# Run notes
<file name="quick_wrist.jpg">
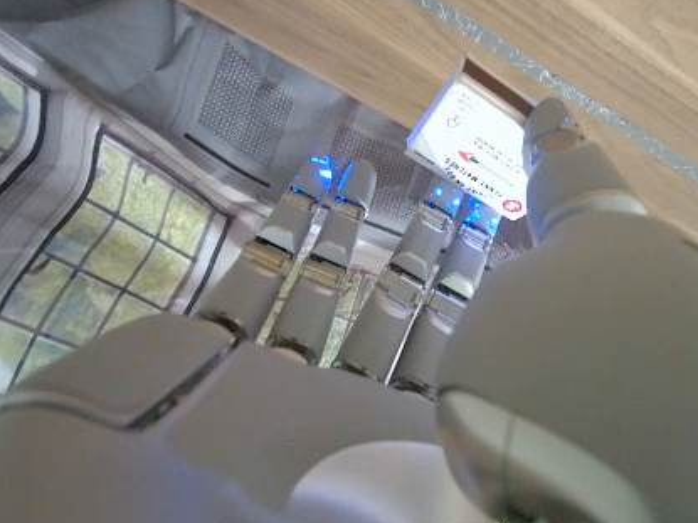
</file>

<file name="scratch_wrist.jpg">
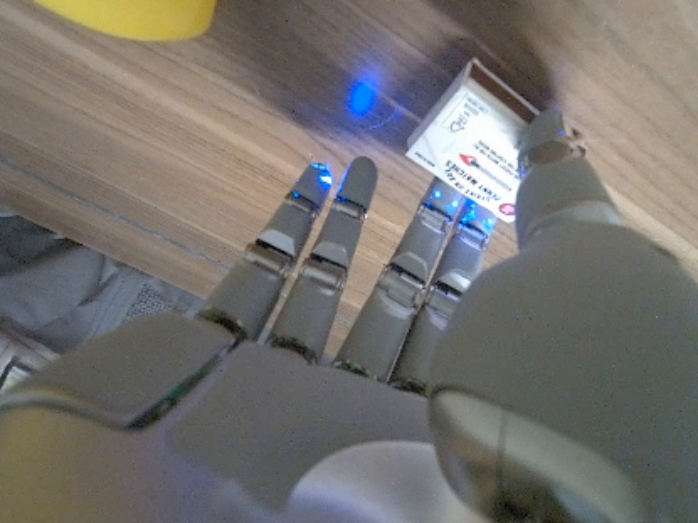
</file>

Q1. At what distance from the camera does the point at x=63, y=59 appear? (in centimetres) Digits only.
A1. 22.8

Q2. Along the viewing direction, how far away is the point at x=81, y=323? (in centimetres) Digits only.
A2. 62.8

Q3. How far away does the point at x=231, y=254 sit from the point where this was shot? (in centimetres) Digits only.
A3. 41.6

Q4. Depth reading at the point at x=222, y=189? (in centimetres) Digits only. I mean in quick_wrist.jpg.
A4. 53.9

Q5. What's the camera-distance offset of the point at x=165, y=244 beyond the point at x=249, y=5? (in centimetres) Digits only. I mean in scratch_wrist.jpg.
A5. 32.5

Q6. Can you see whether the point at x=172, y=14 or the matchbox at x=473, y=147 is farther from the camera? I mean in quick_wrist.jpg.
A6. point at x=172, y=14

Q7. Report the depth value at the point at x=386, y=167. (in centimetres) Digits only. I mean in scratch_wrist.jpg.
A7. 19.5

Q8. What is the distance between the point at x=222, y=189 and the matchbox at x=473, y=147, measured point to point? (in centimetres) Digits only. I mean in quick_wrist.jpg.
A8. 46.7

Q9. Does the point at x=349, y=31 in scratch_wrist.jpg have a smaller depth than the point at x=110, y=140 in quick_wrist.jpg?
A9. Yes.

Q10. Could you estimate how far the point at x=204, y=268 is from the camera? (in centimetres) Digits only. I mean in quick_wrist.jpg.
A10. 51.3

